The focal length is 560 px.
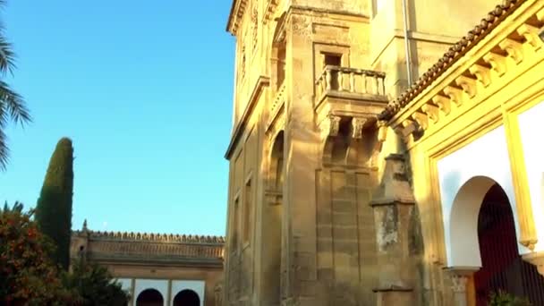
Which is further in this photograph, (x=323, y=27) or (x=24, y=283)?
(x=323, y=27)

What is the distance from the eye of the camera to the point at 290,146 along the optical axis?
42.8 feet

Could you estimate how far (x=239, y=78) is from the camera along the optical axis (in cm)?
2461

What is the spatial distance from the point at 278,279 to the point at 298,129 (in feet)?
16.1

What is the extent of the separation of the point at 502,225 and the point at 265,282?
22.1 feet

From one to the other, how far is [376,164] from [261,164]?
15.9ft

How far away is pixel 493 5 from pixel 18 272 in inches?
504

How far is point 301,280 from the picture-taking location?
1202 centimetres

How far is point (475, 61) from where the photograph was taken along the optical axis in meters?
8.57

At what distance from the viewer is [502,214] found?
38.1 ft

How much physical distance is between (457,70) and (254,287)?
32.0 feet

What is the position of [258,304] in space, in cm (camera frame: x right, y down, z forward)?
(-39, 428, 1572)

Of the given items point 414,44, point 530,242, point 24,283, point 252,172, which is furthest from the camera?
point 252,172

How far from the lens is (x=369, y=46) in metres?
14.5

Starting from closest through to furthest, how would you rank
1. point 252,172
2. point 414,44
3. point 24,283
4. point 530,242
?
point 530,242
point 24,283
point 414,44
point 252,172

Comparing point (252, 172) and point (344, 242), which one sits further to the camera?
point (252, 172)

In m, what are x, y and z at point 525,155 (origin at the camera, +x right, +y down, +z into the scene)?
(3.57, 0.03, 7.84)

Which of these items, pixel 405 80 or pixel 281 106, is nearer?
pixel 405 80

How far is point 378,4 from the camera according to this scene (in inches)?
575

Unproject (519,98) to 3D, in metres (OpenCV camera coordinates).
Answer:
(3.54, -0.77, 7.96)

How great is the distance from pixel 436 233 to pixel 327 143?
3.73 metres

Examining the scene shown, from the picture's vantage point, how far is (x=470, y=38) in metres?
8.45

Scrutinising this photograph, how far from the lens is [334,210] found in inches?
504
